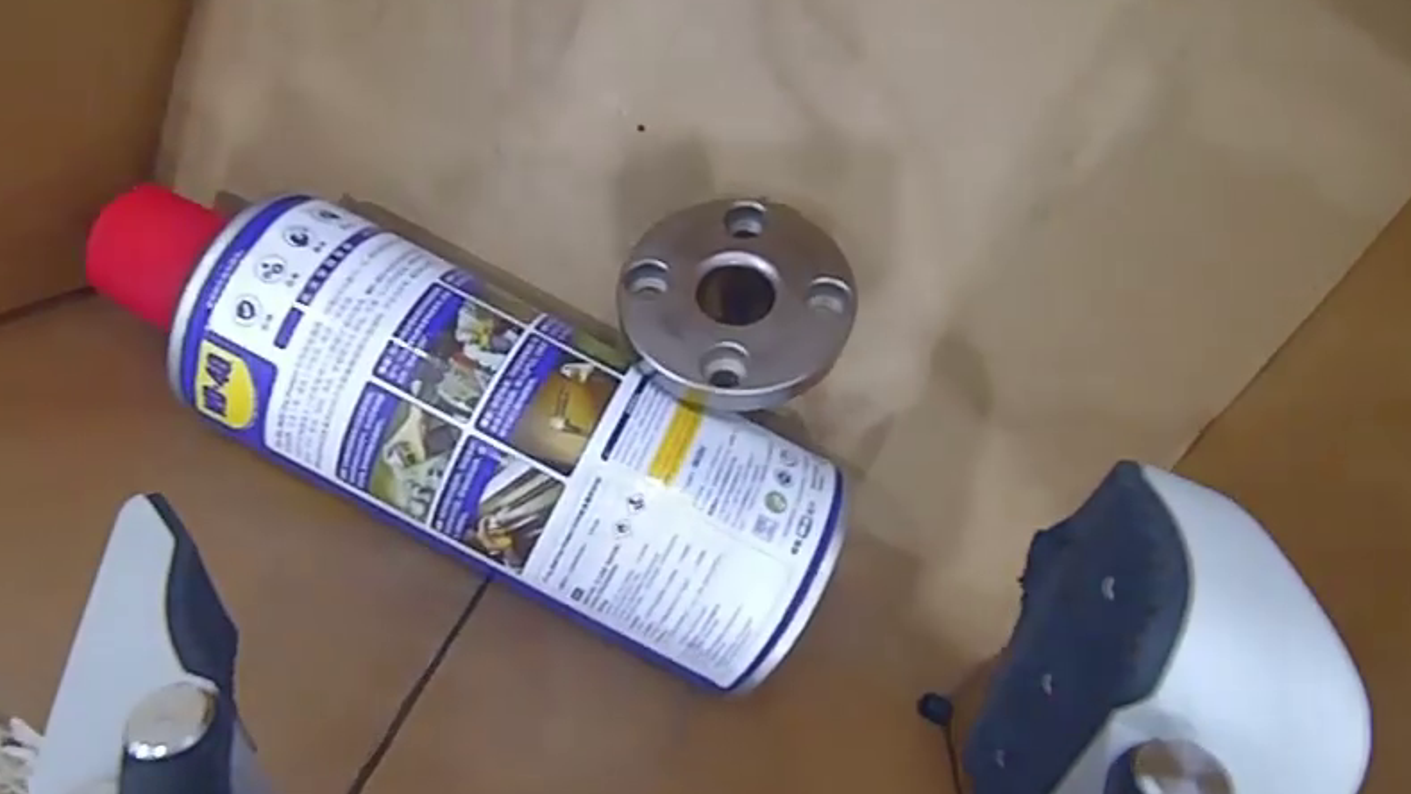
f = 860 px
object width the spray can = 0.059 metres.
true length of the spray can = 0.190 metres.
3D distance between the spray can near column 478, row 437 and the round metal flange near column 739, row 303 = 0.070 metres.
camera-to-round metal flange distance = 0.204 metres.
